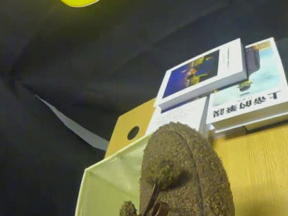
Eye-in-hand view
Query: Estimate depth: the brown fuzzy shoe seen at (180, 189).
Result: About 5.0in from the camera.
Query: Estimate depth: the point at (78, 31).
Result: About 30.9in from the camera.
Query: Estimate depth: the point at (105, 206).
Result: About 15.6in from the camera.
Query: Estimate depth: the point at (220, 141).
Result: About 18.0in from the camera.
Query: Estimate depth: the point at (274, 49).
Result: About 17.3in from the camera.
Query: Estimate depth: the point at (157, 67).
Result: About 32.4in from the camera.
